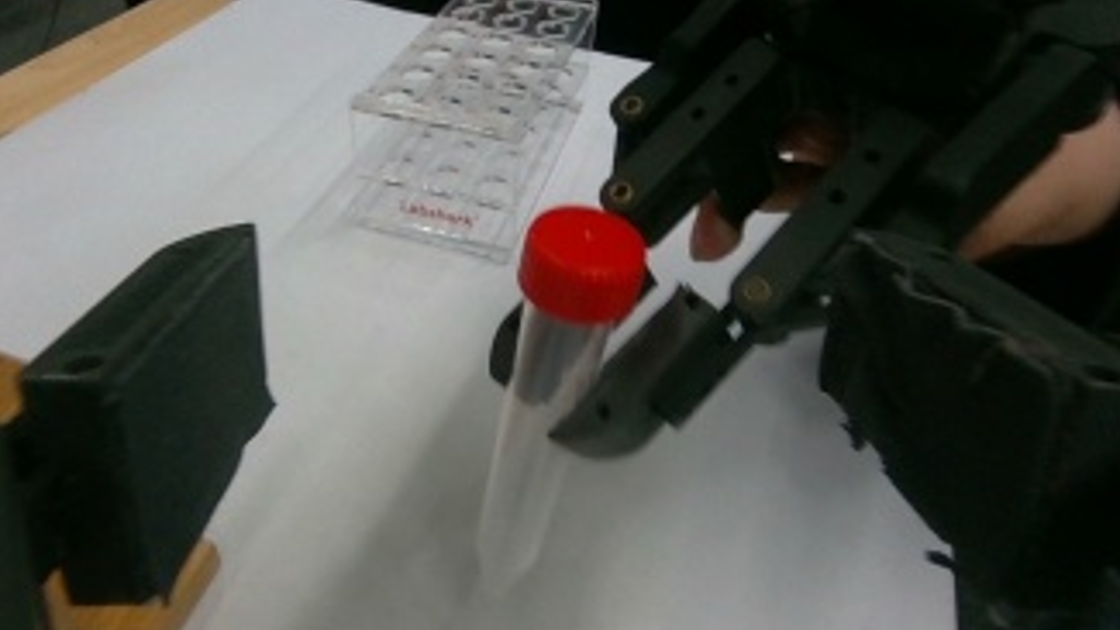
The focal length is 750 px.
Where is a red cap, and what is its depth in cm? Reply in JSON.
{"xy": [584, 253], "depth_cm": 12.4}
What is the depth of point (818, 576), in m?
0.247
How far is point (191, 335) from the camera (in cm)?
8.3
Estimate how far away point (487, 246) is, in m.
0.363
